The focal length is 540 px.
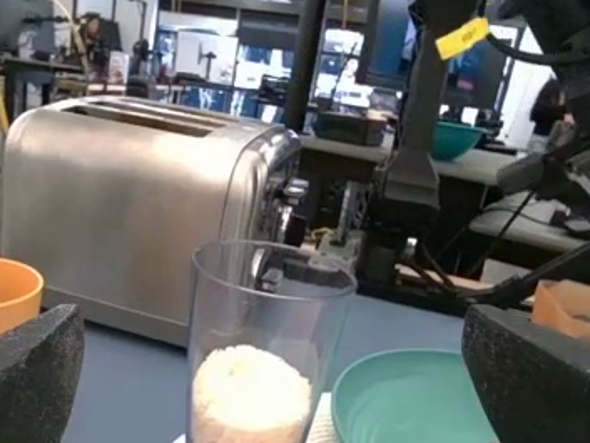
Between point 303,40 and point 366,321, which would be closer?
point 366,321

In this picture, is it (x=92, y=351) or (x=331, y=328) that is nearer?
(x=331, y=328)

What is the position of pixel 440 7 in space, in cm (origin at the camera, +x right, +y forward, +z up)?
(16.3, 65.4, 24.5)

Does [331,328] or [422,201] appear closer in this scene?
[331,328]

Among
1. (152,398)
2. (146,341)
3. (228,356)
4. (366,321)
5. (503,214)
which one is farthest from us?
(503,214)

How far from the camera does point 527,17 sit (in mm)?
401

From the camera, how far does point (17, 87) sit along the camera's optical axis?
3.38 meters

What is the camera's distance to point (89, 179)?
1.456ft

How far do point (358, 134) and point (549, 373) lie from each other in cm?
101.2

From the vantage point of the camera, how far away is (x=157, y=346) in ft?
1.56

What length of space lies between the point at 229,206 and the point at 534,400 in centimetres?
36.2

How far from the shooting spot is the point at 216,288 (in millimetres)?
259

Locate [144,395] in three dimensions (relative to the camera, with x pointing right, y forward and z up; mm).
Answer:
(-117, 402, -135)

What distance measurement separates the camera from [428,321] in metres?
0.69

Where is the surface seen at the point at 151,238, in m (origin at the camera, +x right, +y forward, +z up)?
(-0.123, 0.448, -0.014)

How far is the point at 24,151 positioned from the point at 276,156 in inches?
8.89

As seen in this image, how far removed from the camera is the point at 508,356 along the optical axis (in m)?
0.10

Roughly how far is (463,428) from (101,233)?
339mm

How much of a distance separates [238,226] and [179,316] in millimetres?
96

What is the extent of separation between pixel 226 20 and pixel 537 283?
3840mm

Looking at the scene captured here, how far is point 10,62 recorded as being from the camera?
329.6 cm

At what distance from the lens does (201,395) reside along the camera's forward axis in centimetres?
28.2

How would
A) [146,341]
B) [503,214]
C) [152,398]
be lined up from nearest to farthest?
[152,398], [146,341], [503,214]
